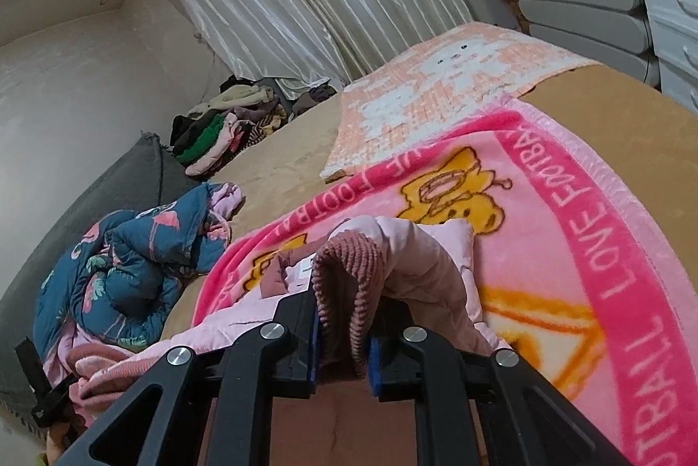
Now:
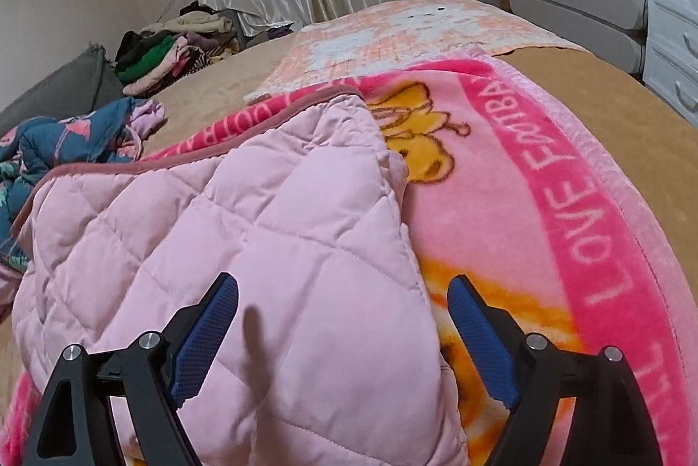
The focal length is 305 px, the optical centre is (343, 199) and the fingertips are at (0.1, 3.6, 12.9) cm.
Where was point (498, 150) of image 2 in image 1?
[534, 196]
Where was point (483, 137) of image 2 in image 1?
[522, 187]
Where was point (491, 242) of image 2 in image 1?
[534, 268]
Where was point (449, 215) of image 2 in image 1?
[504, 255]
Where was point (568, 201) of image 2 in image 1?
[586, 226]
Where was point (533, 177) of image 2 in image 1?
[560, 212]
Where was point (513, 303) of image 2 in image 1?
[551, 307]
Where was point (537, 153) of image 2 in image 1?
[562, 193]
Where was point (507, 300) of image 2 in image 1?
[547, 306]
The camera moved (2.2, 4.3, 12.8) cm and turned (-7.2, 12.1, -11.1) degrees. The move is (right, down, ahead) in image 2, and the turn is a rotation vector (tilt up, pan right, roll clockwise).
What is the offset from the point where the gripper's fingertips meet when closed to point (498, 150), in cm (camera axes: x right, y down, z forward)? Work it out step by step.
Same point in image 1: (534, 196)
Lens distortion: too large to triangulate
Estimated depth ≈ 29.5 cm
Right of the camera ≈ 16.7 cm
Down from the camera ≈ -5.3 cm
From the fingertips = (right, down, depth) - fingertips = (16.7, -5.3, 29.5) - (0.1, 3.6, 12.9) = (16.6, -8.9, 16.6) cm
Between the fingers? no
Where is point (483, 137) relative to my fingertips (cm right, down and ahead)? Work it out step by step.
Same point in image 1: (522, 187)
Lens distortion: too large to triangulate
Estimated depth ≈ 31.7 cm
Right of the camera ≈ 16.0 cm
Down from the camera ≈ -7.0 cm
From the fingertips = (right, down, depth) - fingertips = (16.0, -7.0, 31.7) - (0.1, 3.6, 12.9) = (15.9, -10.6, 18.8) cm
Between the fingers? no
